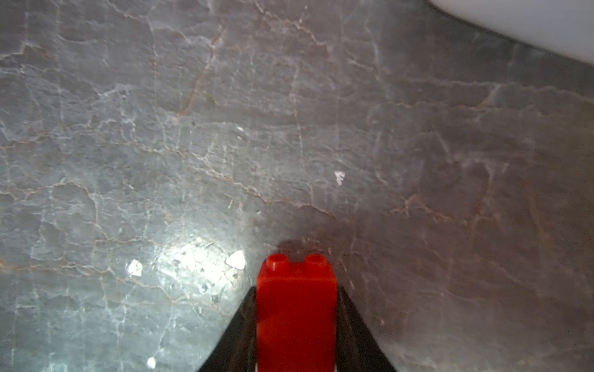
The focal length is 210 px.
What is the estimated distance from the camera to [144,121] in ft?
0.313

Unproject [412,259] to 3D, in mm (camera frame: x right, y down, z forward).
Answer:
(55, 34, 96)

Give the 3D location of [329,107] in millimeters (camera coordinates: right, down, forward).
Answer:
(16, -30, 93)

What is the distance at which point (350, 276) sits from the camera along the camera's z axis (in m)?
0.097

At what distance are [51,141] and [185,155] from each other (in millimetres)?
64

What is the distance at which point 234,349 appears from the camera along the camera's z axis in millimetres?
62

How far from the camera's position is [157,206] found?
3.82 inches

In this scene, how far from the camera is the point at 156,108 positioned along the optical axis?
0.095 metres

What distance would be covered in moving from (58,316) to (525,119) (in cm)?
23.3

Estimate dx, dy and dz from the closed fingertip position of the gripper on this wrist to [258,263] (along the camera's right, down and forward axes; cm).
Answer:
(-1.5, -1.5, 0.3)

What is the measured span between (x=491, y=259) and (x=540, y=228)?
25 mm

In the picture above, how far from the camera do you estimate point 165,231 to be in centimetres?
9.7

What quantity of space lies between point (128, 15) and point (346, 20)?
0.097 metres

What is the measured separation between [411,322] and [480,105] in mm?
97

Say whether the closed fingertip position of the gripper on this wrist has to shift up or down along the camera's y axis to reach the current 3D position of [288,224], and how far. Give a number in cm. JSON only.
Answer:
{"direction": "up", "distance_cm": 3.1}

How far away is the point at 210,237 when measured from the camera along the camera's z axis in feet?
0.318

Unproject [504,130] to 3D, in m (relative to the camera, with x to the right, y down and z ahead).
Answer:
(0.094, -0.021, 0.093)

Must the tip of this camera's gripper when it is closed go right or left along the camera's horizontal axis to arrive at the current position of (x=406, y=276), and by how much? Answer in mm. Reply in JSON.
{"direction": "right", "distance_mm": 54}

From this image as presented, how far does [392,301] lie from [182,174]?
112 millimetres

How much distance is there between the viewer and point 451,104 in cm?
9.2

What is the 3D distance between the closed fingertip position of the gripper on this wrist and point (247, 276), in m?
0.022

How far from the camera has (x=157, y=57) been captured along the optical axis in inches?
3.70
